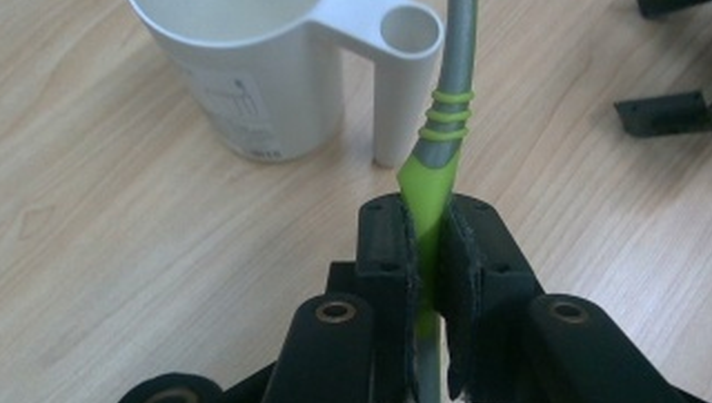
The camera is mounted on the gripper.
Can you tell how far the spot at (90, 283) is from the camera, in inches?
About 9 in
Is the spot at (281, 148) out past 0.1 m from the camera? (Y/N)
Y
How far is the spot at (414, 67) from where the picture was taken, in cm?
About 16 cm
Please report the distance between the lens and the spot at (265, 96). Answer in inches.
About 7 in
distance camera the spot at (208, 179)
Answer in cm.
About 25 cm
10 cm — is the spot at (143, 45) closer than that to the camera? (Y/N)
N
